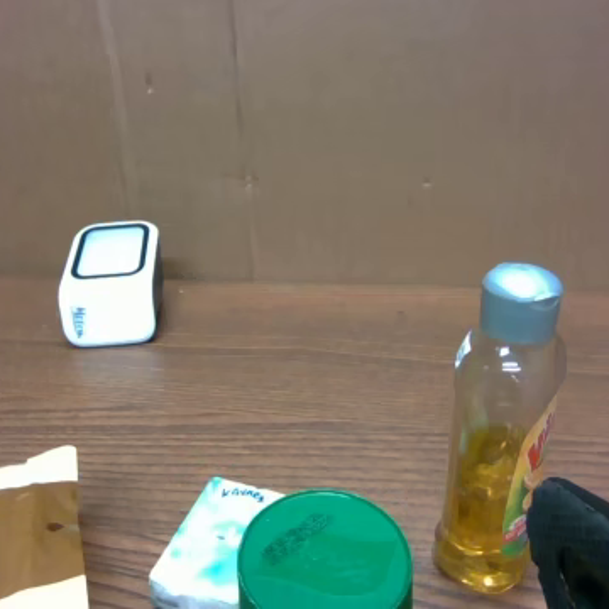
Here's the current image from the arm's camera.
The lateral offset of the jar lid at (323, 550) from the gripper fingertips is 0.8 inches right.
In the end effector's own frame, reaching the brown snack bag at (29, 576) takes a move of 3.9 inches left, 4.9 inches down and 3.4 inches forward.
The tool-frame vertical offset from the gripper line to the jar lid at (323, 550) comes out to 4.0 inches down.
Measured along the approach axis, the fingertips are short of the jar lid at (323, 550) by 3.1 inches.
